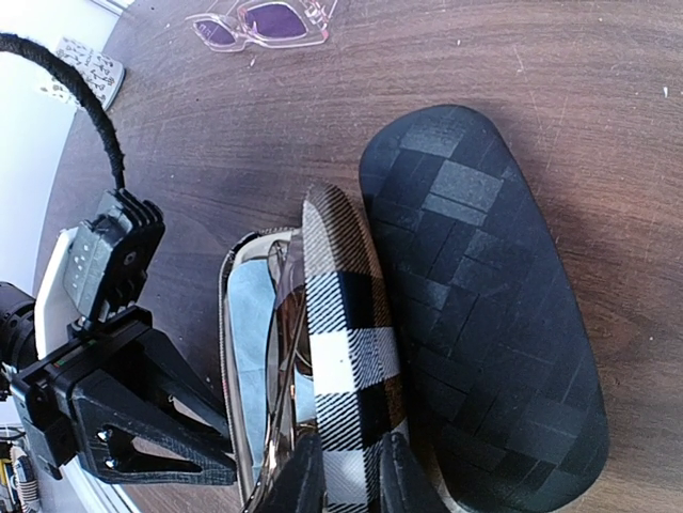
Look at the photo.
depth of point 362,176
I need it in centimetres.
14.1 centimetres.
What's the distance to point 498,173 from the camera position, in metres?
0.119 metres.
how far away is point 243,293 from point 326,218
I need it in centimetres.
7.6 centimetres.
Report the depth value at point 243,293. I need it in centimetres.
16.5 centimetres.
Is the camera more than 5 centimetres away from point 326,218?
Yep.
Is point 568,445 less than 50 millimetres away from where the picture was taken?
Nope.
